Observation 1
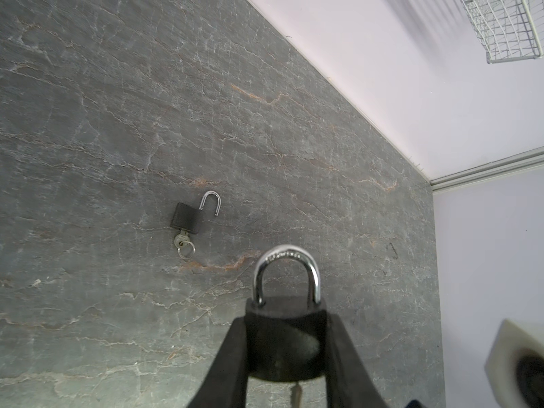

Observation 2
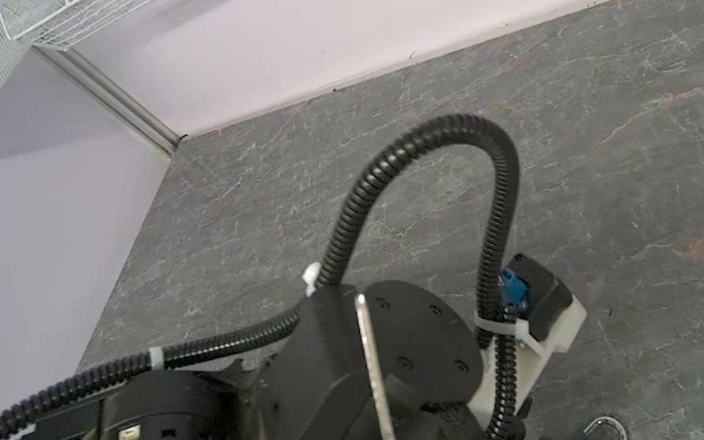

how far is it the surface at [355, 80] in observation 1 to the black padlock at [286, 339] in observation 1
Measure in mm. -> 606 mm.
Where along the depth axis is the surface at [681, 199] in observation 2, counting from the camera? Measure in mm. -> 415 mm.
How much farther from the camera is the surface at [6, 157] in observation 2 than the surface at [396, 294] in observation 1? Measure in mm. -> 332 mm.
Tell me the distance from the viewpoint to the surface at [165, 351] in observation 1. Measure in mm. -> 249 mm.
